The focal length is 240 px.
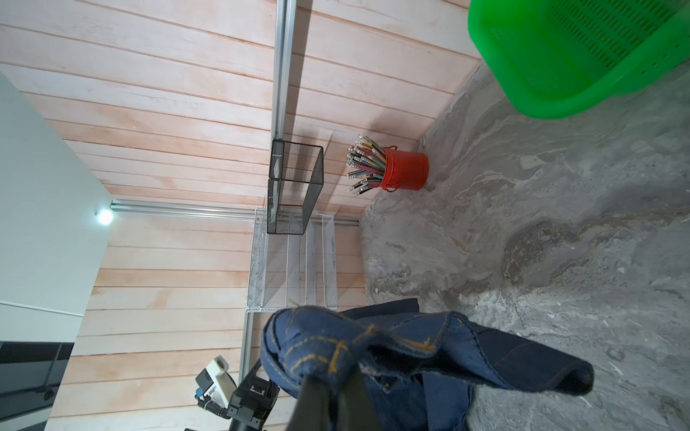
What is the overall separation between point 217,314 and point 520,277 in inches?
33.24

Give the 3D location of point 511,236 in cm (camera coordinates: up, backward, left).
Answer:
(-3.7, -37.8, -28.7)

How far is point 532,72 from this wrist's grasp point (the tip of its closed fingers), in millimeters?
395

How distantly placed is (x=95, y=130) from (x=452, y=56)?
866 millimetres

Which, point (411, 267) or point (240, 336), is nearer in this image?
point (411, 267)

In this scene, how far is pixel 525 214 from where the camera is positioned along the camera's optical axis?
357mm

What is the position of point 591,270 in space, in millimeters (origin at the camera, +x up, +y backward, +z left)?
(-65, -282, -308)

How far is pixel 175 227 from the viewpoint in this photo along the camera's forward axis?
0.903 m

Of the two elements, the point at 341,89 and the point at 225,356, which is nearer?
the point at 341,89

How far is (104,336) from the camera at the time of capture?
737 millimetres

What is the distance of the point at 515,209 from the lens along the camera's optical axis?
1.222 ft

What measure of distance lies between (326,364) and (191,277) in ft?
3.058

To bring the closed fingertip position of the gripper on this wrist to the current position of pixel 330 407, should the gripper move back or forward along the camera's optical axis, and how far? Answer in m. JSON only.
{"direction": "back", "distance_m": 0.029}

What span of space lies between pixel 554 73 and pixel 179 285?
1038mm

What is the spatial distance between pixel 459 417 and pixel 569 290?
30.0 centimetres

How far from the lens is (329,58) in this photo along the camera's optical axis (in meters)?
0.482

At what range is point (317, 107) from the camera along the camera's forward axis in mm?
582

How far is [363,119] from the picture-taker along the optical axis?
61.1cm

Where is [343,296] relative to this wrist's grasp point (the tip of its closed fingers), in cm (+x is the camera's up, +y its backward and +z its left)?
(-27.1, -86.9, -6.2)

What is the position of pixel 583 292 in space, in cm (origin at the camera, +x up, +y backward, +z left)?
(-9.1, -28.8, -30.5)

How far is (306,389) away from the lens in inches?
2.63

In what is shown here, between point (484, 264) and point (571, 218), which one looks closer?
point (571, 218)

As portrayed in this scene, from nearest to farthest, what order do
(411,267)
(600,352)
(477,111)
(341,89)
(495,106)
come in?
(600,352), (495,106), (477,111), (341,89), (411,267)

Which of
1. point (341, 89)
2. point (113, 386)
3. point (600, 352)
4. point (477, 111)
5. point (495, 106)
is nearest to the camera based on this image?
point (600, 352)

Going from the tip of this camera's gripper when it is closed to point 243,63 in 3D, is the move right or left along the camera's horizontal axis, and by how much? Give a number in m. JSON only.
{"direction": "left", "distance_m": 0.169}

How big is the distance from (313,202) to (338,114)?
23.5 cm

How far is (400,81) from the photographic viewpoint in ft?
1.722
